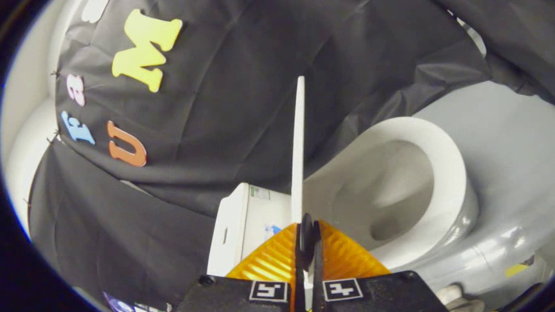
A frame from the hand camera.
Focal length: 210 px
**am i right that pixel <440, 124> is further from camera than pixel <193, 237>
A) No
B) Yes**
A

**Find the distance between pixel <187, 264> and pixel <157, 163>.
A) 0.86 m
B) 0.52 m
C) 1.43 m
D) 2.36 m**
A

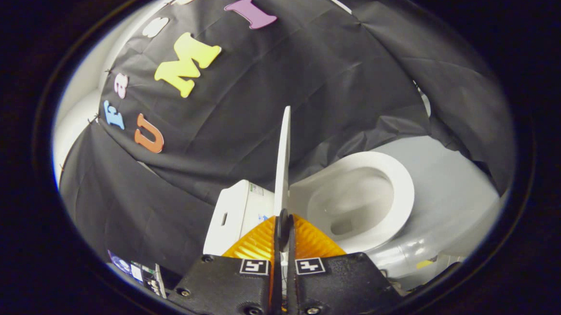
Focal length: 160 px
**am i right that pixel <161, 202> is further from camera than the white tank at <235, 214>
A) No
B) Yes**
B

**Find the distance between pixel <253, 129> and the white tank at <235, 214>.
A) 0.46 m
B) 0.69 m**
B

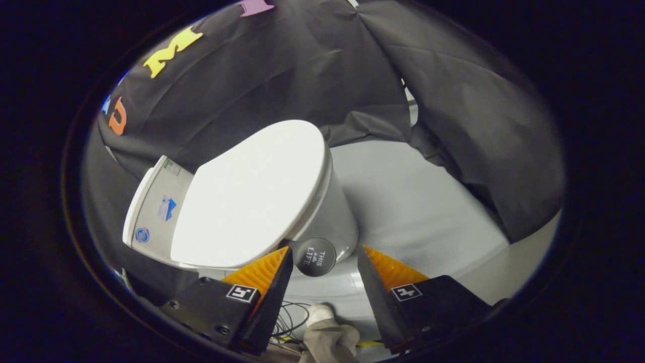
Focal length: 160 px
**am i right that pixel <351, 94> is further from camera than pixel <396, 95>
A) Yes
B) No**
A

**Find the distance between pixel <423, 246> and pixel <294, 111>.
A) 2.00 m
B) 1.00 m**
B

